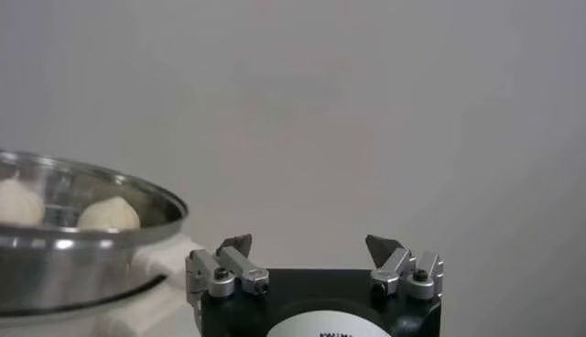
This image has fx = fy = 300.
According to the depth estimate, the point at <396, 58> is 549 millimeters from the camera.
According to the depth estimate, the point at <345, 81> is 569 millimeters from the camera.
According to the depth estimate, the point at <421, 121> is 539 millimeters from the camera.
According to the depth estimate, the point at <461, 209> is 525 millimeters from the camera.
